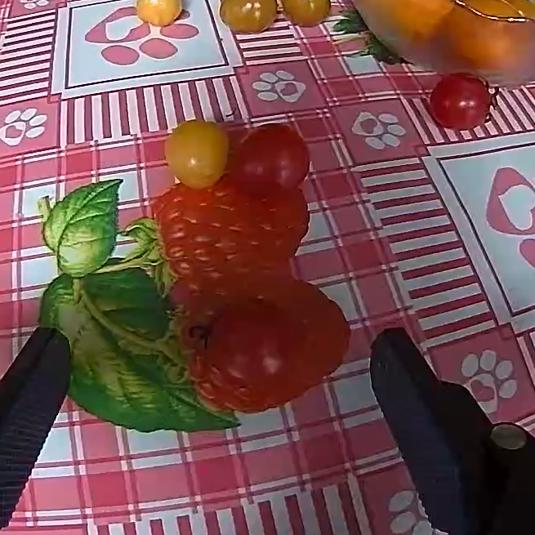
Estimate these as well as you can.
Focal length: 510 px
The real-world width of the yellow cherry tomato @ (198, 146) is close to 1.9 centimeters.
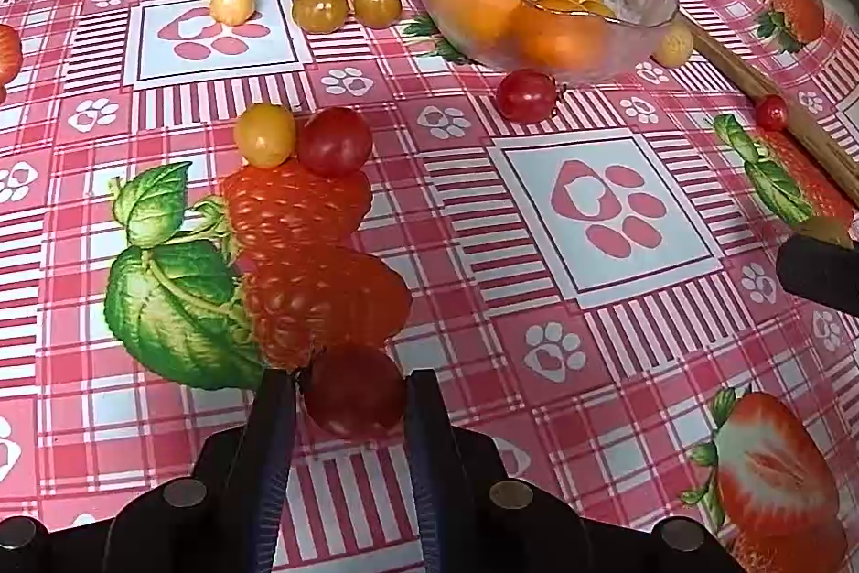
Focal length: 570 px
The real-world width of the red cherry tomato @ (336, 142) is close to 2.3 centimeters.
